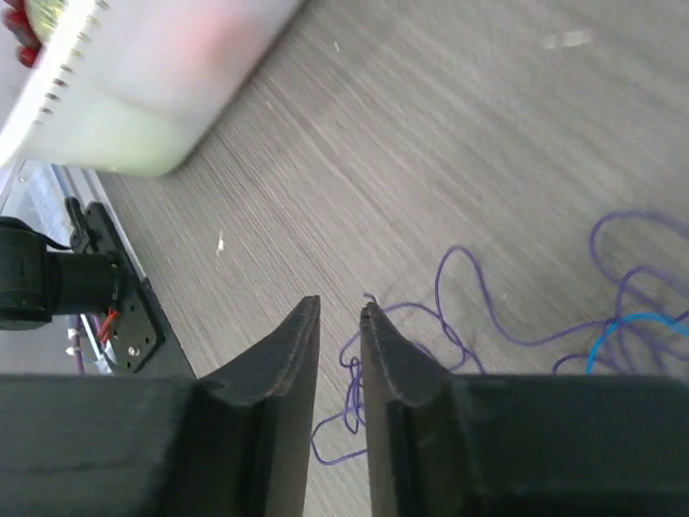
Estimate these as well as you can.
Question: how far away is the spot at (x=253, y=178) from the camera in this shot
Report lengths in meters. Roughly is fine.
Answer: 0.35

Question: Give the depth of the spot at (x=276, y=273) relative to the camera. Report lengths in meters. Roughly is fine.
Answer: 0.33

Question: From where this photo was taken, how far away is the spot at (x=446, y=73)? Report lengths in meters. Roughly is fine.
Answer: 0.27

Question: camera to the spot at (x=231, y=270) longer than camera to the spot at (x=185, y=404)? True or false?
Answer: True

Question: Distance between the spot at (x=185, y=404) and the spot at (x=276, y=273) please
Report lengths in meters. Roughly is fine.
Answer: 0.30

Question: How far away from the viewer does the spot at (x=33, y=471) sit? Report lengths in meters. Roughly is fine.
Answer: 0.03

